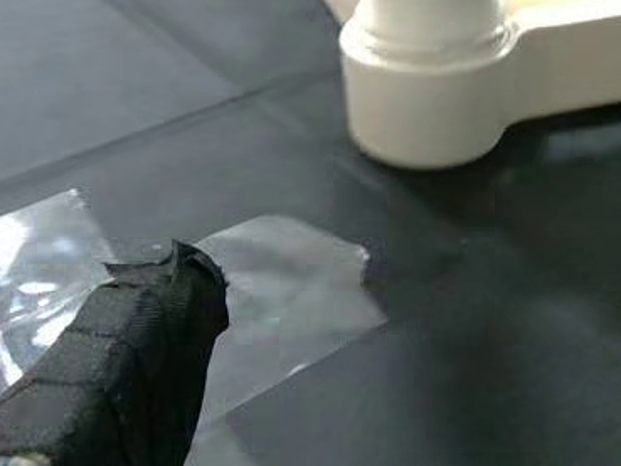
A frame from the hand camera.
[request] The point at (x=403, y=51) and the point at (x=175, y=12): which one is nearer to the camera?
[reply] the point at (x=403, y=51)
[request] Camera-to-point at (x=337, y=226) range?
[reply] 18.7cm
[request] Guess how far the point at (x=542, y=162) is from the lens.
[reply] 20.3cm
